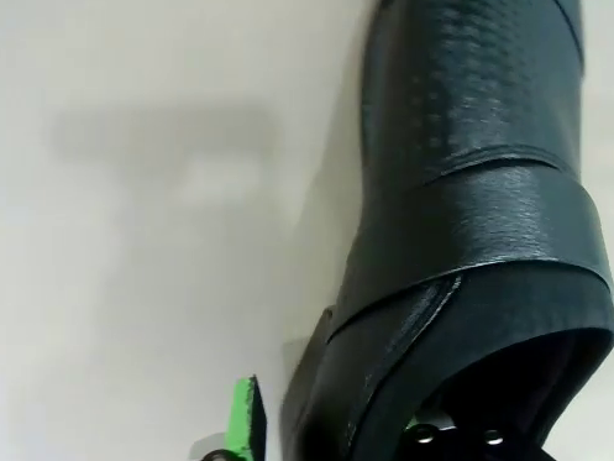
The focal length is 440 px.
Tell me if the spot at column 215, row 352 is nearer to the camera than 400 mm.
yep
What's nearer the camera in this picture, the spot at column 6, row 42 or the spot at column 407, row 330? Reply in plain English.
Checking the spot at column 6, row 42 against the spot at column 407, row 330, the one with less depth is the spot at column 407, row 330.
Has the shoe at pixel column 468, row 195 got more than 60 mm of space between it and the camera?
yep
